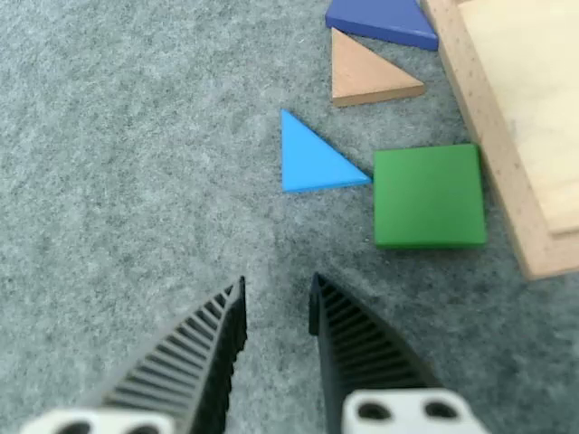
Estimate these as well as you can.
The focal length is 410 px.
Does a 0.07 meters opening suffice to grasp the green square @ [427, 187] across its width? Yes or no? Yes.
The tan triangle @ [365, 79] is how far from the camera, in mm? 147 millimeters.
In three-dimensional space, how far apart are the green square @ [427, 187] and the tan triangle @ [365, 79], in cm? 4.7 centimeters.
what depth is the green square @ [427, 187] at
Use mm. 129 millimeters.
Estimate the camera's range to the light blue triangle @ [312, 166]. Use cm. 14.4 centimeters.
